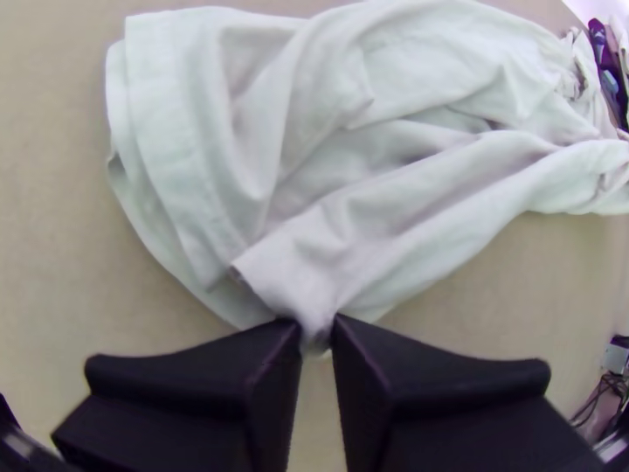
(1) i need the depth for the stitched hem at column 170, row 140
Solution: That's 3.7 in.
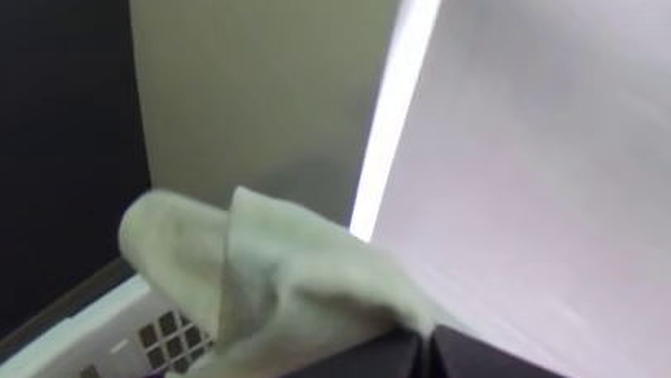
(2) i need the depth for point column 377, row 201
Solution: That's 28.1 in.
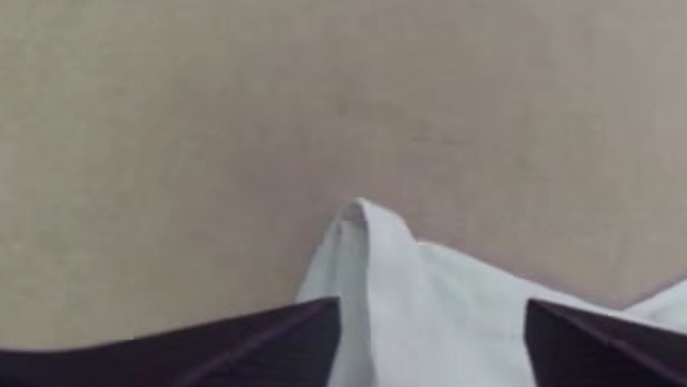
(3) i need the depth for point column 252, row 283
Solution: That's 6.5 in.
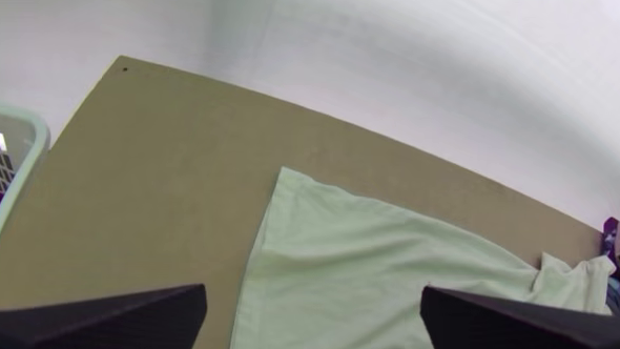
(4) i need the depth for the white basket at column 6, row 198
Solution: That's 11.2 in.
